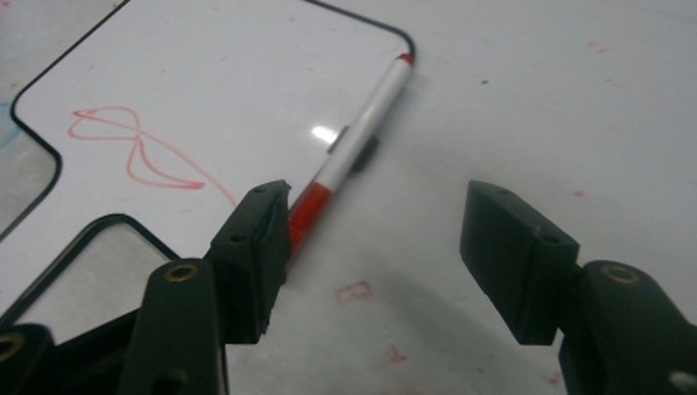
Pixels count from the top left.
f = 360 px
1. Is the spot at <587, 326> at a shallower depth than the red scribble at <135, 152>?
Yes.
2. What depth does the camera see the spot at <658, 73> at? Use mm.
Approximately 162 mm.
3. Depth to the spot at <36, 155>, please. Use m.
Approximately 0.204 m.
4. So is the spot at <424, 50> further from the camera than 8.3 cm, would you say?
Yes.
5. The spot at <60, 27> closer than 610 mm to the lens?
Yes.
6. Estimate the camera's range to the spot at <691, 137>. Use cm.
Approximately 14.8 cm.
